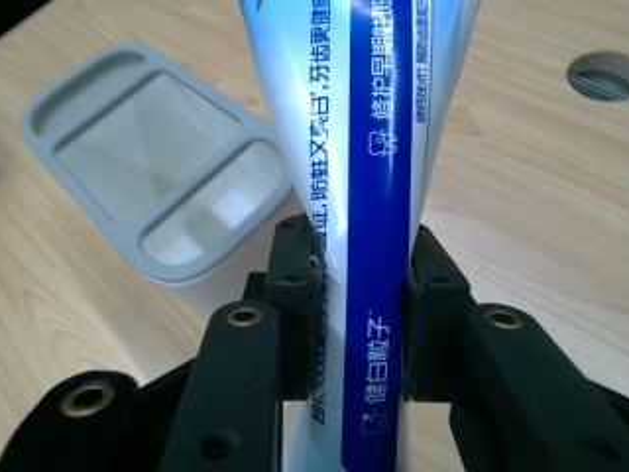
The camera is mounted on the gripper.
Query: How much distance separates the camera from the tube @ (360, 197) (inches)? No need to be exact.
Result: 3 inches
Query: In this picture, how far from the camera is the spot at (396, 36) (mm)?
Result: 77 millimetres
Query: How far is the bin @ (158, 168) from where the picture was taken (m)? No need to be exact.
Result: 0.19 metres
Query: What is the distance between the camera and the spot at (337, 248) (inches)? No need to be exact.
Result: 3 inches
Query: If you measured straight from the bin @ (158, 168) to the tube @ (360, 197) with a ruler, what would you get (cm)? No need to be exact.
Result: 14 centimetres
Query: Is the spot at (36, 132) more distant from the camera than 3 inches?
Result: yes
